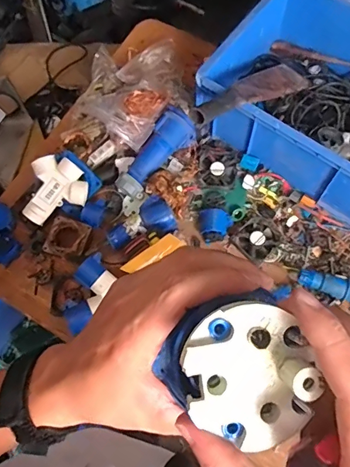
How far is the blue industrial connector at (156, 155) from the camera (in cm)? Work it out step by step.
Endpoints: (187, 115), (129, 197)
Actual span ~ 21.5 cm
Span in the image = sqrt((187 - 129)**2 + (197 - 115)**2) = 100 px
Focal length ~ 430 px
Distance from the camera = focal length * actual span / span in the image = 430 * 21.5 / 100 = 92.5 cm
